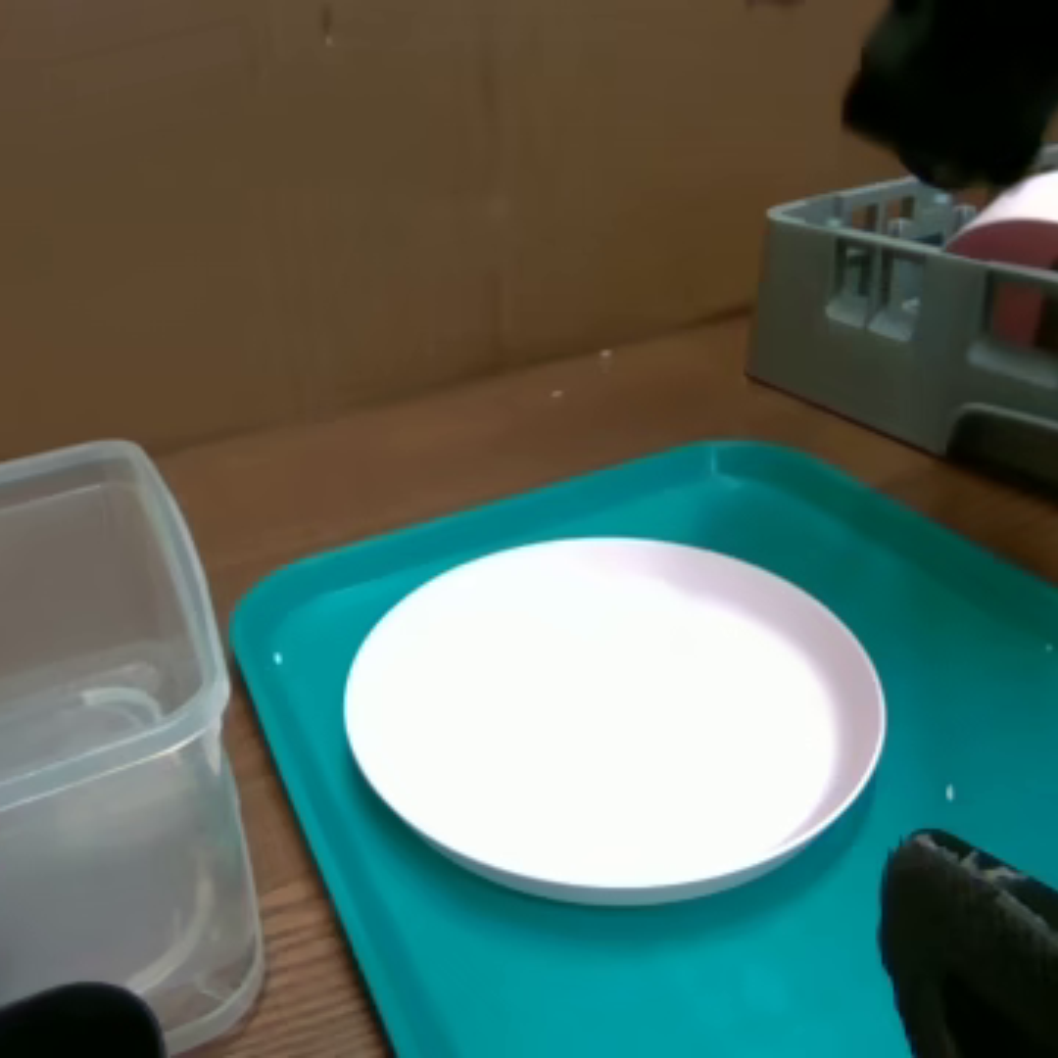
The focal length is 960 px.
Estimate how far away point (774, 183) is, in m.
0.683
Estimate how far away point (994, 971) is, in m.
0.077
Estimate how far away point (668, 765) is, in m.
0.325
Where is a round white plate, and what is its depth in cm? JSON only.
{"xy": [615, 706], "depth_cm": 35.2}
